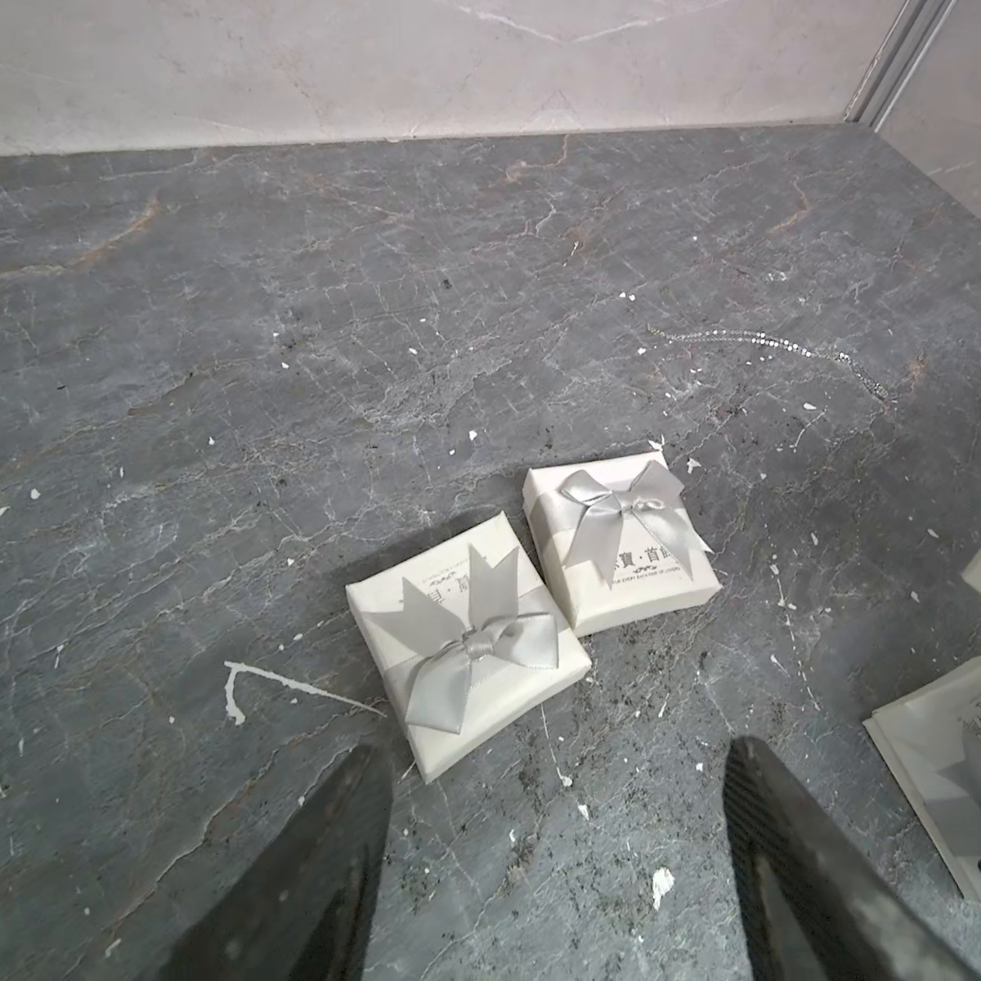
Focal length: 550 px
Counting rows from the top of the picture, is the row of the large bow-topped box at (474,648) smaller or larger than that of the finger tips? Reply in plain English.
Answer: The row number is smaller for the large bow-topped box at (474,648).
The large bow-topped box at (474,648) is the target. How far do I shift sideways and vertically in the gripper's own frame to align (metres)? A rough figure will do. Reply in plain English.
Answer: The sideways and vertical offset from the gripper's axis to the large bow-topped box at (474,648) is 0.03 m to the left and 0.06 m down.
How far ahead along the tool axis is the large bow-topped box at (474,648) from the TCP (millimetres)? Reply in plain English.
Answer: The along-axis distance from the fingertips to the large bow-topped box at (474,648) works out to 96 mm.
